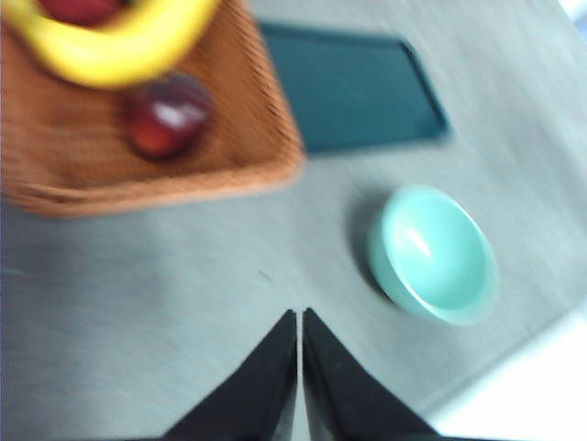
Query: Distance of point 86,115 from the lens?
1. 17.8 cm
2. 5.8 cm
3. 10.1 cm
4. 31.2 cm
Result: 4
Query: Of point 251,211 and the plum at 167,114, which has the smaller depth?
1. point 251,211
2. the plum at 167,114
Result: 2
Query: how far past point 306,371 is point 272,45, depth-wise
1. 22.0 cm
2. 50.2 cm
3. 75.8 cm
4. 33.3 cm
Result: 4
Query: If I'm looking through this camera, how far away is point 544,53?
1. 44.1 cm
2. 77.6 cm
Result: 2
Query: What is the direct line distance between point 544,53 and point 306,371?
1. 40.6 cm
2. 87.8 cm
3. 18.8 cm
4. 8.7 cm
Result: 2
Query: How far away from the viewer does point 382,343 sit?
1. 52.3 cm
2. 25.8 cm
3. 36.7 cm
Result: 3
